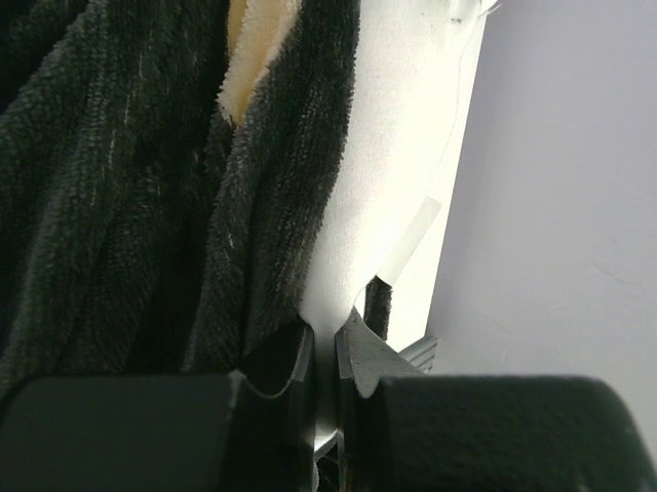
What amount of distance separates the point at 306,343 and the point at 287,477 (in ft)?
0.105

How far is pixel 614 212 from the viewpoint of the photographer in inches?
23.44

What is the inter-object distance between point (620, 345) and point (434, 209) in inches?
14.46

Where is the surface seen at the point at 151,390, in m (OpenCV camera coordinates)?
(-0.014, 0.011, 0.033)

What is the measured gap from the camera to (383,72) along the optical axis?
0.406ft

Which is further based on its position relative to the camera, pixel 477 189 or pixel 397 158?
pixel 477 189

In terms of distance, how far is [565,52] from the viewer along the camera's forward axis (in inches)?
23.71

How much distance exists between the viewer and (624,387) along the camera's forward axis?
24.43 inches

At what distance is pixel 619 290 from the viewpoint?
1.992ft

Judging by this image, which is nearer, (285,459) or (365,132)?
(285,459)

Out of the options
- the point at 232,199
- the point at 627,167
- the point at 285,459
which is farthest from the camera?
the point at 627,167

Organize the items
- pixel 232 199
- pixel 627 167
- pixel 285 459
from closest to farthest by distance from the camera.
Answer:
pixel 285 459, pixel 232 199, pixel 627 167

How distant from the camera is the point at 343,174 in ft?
0.389

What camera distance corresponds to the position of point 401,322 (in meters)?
0.705

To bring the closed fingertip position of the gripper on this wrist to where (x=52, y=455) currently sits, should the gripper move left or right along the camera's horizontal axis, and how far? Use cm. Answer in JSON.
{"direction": "left", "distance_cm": 1.8}

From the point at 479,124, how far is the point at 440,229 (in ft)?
0.663

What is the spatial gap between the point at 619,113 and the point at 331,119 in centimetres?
65.6

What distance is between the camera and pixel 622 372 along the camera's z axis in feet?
2.032

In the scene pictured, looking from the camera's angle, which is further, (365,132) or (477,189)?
(477,189)

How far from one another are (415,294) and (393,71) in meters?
0.623

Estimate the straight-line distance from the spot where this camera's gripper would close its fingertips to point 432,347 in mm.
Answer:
769

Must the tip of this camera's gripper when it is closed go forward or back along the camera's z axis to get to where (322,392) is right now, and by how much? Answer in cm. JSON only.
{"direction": "back", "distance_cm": 4.6}

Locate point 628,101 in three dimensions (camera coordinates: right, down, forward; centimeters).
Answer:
(44.5, -21.9, 55.9)

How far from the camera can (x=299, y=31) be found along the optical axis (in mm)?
111

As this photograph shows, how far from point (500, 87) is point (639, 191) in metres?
0.274

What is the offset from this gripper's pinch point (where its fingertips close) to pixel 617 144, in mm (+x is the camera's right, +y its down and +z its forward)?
(443, -180, 428)

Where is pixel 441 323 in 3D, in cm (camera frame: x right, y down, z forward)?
(25.4, 15.3, 84.6)
